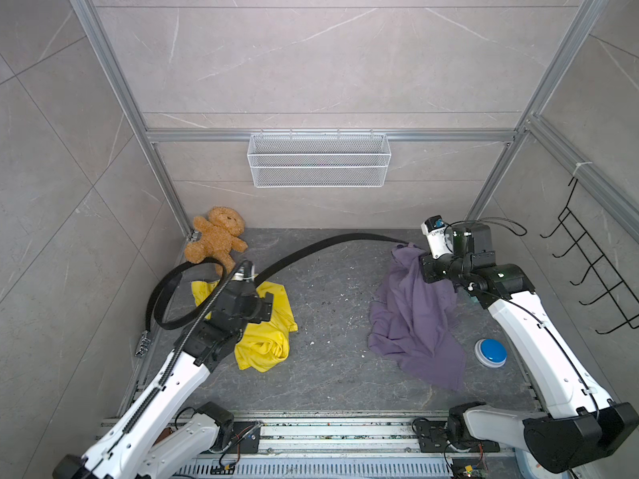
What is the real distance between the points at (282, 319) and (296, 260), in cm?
20.1
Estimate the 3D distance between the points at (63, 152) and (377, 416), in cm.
100.9
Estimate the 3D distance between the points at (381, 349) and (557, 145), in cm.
73.5
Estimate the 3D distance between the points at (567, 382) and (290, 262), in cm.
73.6
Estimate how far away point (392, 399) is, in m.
0.81
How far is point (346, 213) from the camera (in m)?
1.21
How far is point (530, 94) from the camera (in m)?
0.85
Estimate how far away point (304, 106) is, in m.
0.88
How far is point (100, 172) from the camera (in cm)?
77.0
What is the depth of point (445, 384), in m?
0.84
